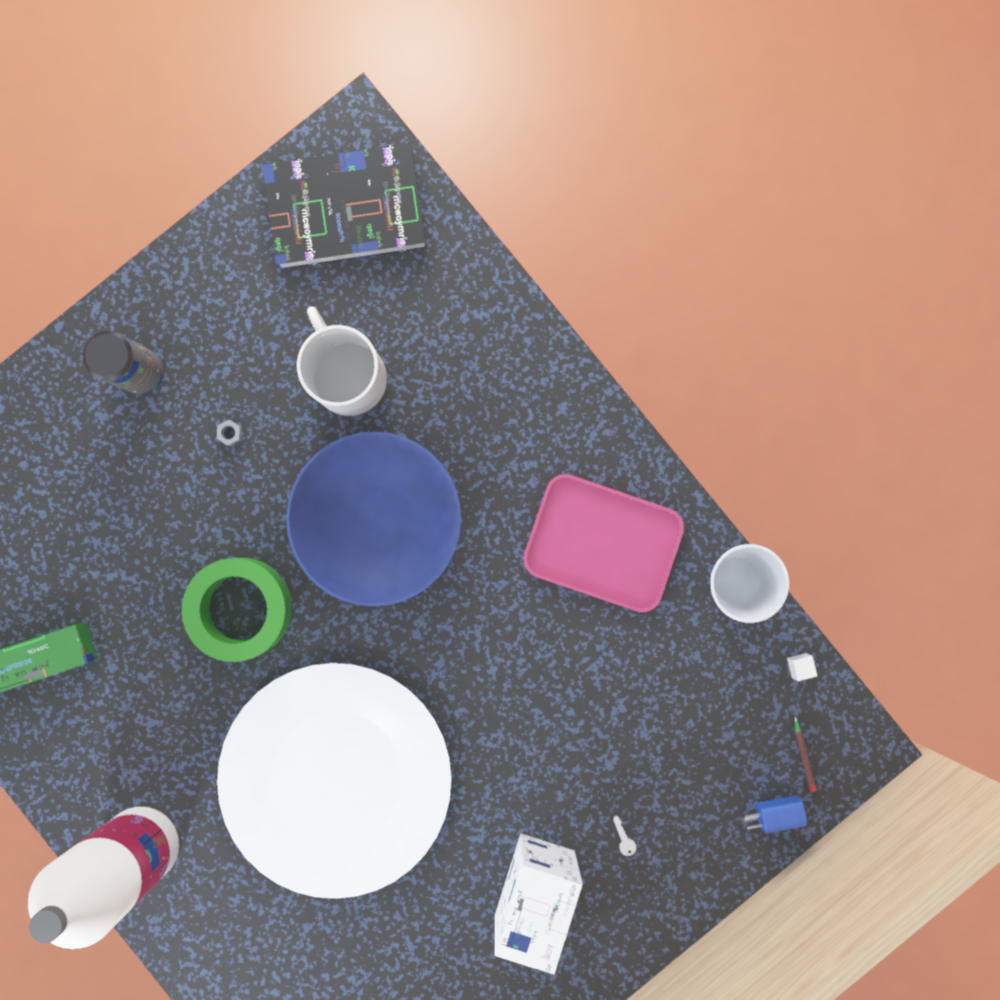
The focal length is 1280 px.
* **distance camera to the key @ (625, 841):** 1.47 m
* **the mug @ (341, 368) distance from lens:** 1.49 m
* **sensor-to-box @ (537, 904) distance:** 1.33 m
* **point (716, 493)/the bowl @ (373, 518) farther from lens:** Point (716, 493)
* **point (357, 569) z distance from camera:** 1.47 m
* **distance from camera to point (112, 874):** 1.25 m
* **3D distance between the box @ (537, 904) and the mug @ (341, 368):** 0.63 m
